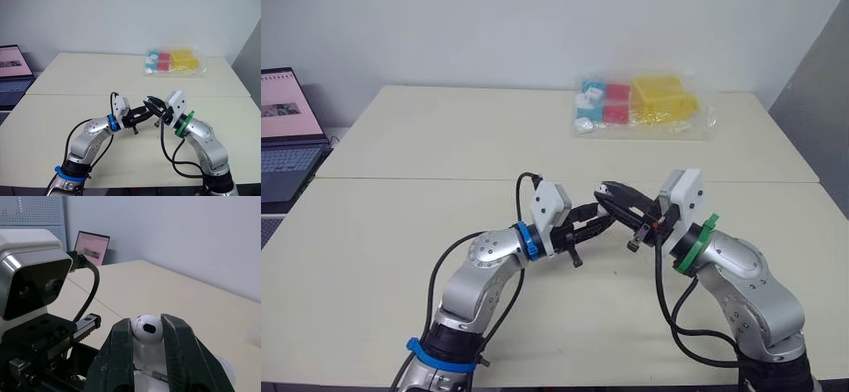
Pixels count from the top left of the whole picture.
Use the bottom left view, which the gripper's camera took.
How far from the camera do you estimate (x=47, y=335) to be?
0.123 meters

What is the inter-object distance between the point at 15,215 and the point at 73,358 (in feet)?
4.241

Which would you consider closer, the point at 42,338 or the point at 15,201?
the point at 42,338

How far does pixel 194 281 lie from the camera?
0.695 metres

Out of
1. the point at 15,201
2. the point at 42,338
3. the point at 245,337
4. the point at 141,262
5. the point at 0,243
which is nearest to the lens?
the point at 0,243

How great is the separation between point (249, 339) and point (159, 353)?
38.8 centimetres

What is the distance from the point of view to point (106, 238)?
1.008 metres

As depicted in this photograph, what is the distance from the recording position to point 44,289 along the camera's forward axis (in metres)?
0.120

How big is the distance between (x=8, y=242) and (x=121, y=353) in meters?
0.077

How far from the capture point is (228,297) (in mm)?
590

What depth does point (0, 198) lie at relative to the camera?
1100 mm

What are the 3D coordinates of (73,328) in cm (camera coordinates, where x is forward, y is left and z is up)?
(13.8, 4.0, -2.4)

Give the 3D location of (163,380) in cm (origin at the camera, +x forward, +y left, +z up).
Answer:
(8.9, -1.5, -4.0)

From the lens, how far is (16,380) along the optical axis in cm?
11.2

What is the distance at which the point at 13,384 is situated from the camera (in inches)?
4.46

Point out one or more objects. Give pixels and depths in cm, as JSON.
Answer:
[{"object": "white earbud", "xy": [145, 329], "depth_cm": 9.2}]

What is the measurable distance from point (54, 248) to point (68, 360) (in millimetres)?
81

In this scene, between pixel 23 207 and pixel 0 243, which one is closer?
pixel 0 243
